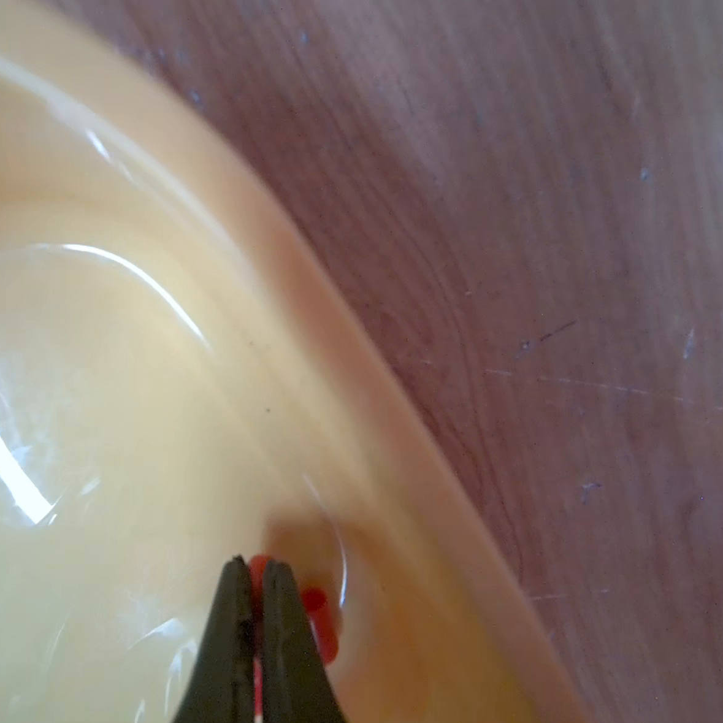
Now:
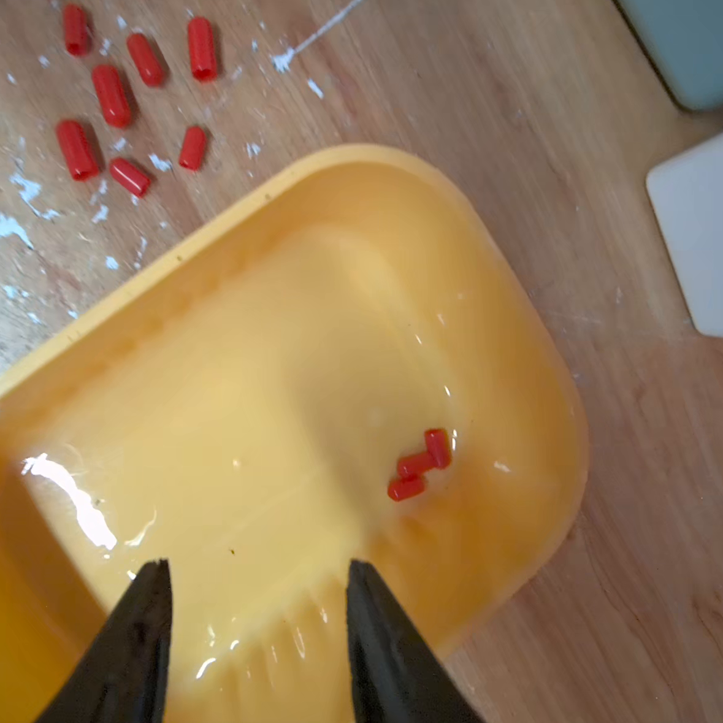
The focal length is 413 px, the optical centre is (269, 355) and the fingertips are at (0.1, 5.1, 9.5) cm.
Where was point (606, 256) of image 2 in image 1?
[682, 269]
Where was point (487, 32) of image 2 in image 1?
out of view
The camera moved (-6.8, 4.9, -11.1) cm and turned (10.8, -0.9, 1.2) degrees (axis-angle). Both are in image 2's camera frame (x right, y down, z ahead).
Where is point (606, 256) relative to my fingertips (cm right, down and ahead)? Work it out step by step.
Same point in image 1: (682, 269)
Lens distortion: small
Corrected for the turn = (682, 269) rotated by (-10.8, 0.9, -1.2) degrees = (684, 339)
Parallax in y = 339 - 256 = 83 px
Pixels from centre = 339 - 355 = -16 px
Depth = (focal length × move down - pixels from centre × move ahead) / parallax = (413 × 4.9 - (-16) × (-11.1)) / 83 = (2023.7 - 177.6) / 83 = 1846.1 / 83 = 22.2 cm
Right of the camera ≈ 18.2 cm
Down from the camera ≈ -5.0 cm
From the fingertips = (right, down, depth) - fingertips = (18.2, -5.0, 22.2) - (0.1, 5.1, 9.5) = (18.1, -10.1, 12.7) cm
Between the fingers? no
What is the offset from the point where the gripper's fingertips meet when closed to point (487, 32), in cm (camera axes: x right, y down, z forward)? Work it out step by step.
Same point in image 1: out of view, so can't triangulate
Depth by eye ≈ 21.8 cm
Right of the camera ≈ 11.6 cm
Down from the camera ≈ -15.9 cm
From the fingertips = (right, down, depth) - fingertips = (11.6, -15.9, 21.8) - (0.1, 5.1, 9.5) = (11.5, -21.0, 12.3) cm
Between the fingers? no
